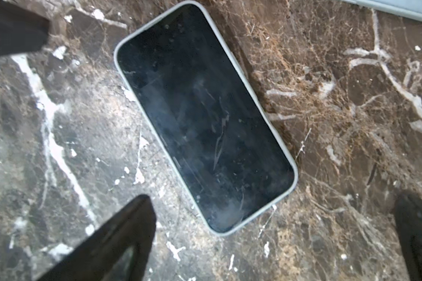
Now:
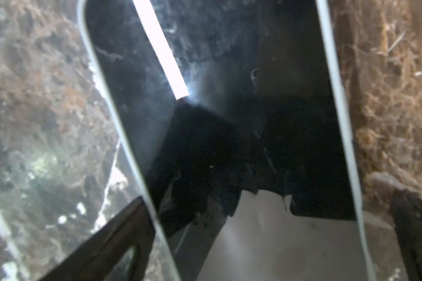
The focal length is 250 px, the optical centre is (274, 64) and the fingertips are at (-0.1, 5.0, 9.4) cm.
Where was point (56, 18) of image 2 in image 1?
[104, 70]
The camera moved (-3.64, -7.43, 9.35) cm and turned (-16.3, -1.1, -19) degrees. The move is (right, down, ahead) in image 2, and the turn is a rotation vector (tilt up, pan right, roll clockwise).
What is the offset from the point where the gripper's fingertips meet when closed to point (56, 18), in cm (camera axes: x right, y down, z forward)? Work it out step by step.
In image 1: (104, 70)
Lens distortion: small
With the camera's turn undone = (104, 70) rotated by (16.3, 1.1, 19) degrees = (120, -60)
Parallax in y = -60 - 18 = -78 px
Pixels from centre = -60 - 64 = -124 px
Depth = (focal length · move down - pixels from centre · move ahead) / parallax = (250 · (-7.43) - (-124) · 9.35) / (-78) = (-1857.5 - (-1159.4)) / (-78) = -698.1 / (-78) = 9.0 cm
Right of the camera = (x - centre x) · depth / focal length = (56 - 274) · 9.0 / 250 = -7.8 cm
Down from the camera = (y - centre y) · depth / focal length = (18 - 64) · 9.0 / 250 = -1.7 cm
Offset = (right, down, depth) - fingertips = (-7.8, -1.7, 9.0) - (-0.1, 5.0, 9.4) = (-7.7, -6.7, -0.4) cm
Between the fingers? no
